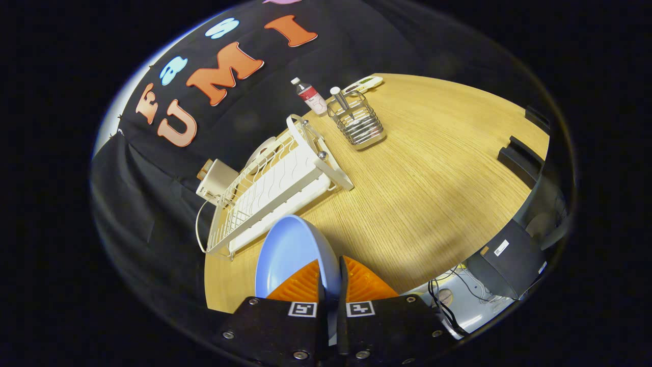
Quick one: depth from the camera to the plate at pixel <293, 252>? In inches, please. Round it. 8 inches.
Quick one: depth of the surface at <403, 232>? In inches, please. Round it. 7 inches.
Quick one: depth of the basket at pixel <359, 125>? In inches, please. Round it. 10 inches.
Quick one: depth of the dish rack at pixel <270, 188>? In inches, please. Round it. 17 inches.
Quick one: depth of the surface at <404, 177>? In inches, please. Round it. 8 inches.
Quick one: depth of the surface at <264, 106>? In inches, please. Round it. 25 inches.
